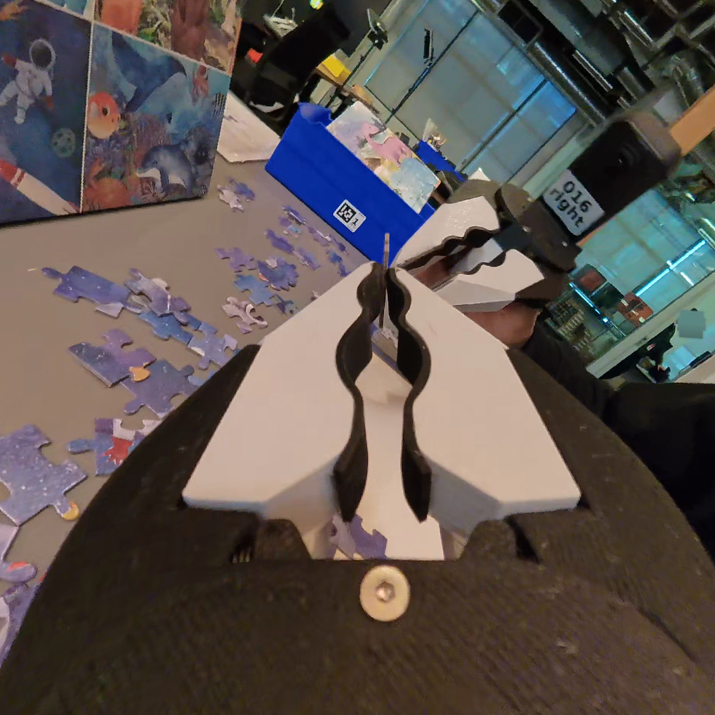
At what distance from the camera does the surface at (367, 537) appear?
1. 52.7 centimeters
2. 26.4 centimeters
2. 26.4 centimeters
The surface at (116, 562) to the surface at (105, 104), how far?
1. 29.1 centimeters
2. 62.1 centimeters
1. 29.1 centimeters
Under 50 centimeters from the camera, the surface at (123, 313)?
1. Yes
2. No
1. Yes
Tell me which of the surface at (105, 104) and the surface at (200, 696) is more distant from the lens.
1. the surface at (105, 104)
2. the surface at (200, 696)
1. the surface at (105, 104)
Depth to the surface at (687, 282), please.
1. 456.9 centimeters
2. 832.7 centimeters
3. 137.6 centimeters
4. 250.7 centimeters
1. 456.9 centimeters
